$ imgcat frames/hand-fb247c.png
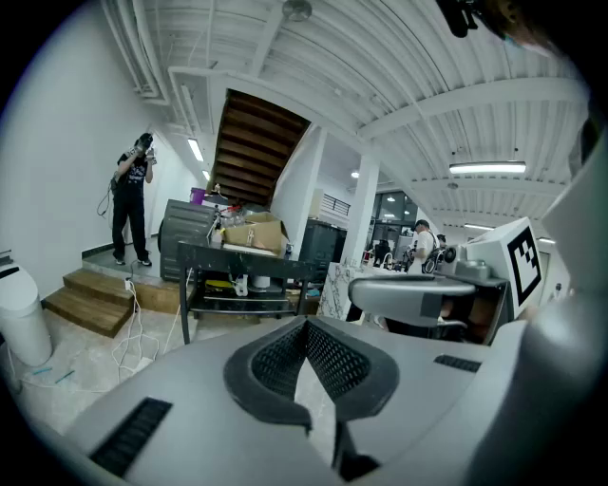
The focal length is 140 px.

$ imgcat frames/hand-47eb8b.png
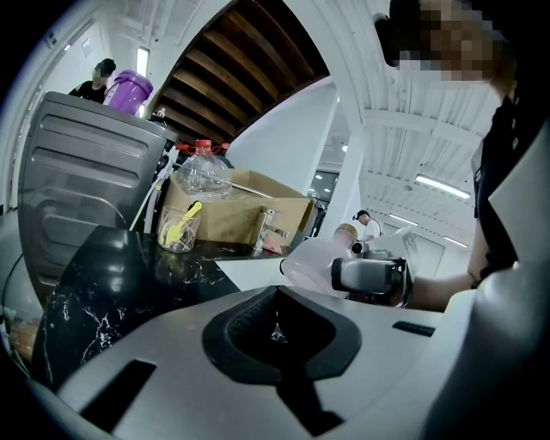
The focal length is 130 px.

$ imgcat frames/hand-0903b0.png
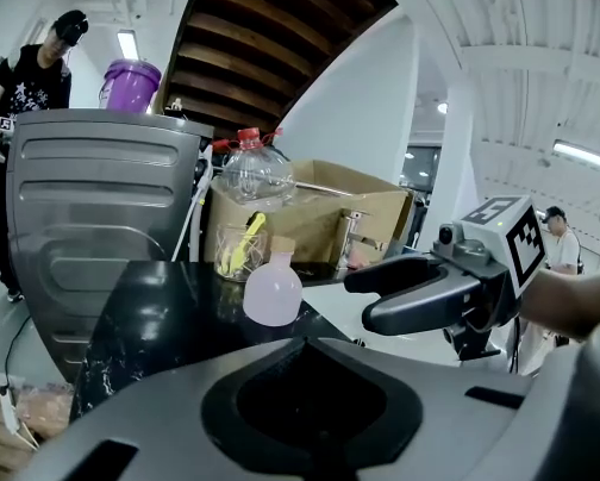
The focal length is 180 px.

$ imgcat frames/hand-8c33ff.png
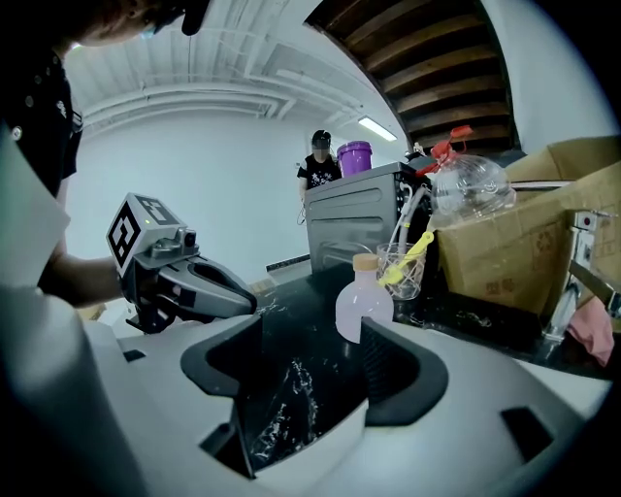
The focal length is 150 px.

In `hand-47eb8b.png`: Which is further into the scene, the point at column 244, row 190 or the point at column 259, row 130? The point at column 259, row 130.
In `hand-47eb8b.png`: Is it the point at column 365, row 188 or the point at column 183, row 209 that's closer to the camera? The point at column 183, row 209.
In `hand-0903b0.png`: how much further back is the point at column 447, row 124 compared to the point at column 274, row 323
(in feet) About 3.8 feet.
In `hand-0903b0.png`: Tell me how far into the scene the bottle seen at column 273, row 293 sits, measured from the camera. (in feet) About 0.7 feet.
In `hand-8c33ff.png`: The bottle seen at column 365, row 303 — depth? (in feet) About 0.5 feet.
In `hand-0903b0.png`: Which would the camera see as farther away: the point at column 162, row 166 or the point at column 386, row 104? The point at column 386, row 104.
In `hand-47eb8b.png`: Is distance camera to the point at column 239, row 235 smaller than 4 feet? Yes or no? Yes.
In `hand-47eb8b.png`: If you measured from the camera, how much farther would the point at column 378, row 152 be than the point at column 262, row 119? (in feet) About 1.5 feet.
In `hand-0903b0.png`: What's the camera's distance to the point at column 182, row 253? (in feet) About 1.4 feet.
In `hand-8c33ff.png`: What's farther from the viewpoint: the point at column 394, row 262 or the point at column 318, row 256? The point at column 318, row 256.
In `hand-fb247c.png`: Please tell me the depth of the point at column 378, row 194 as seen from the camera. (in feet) About 14.0 feet.
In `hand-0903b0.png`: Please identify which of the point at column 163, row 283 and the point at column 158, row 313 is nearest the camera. The point at column 158, row 313.
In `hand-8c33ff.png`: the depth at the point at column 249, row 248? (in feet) About 6.1 feet.
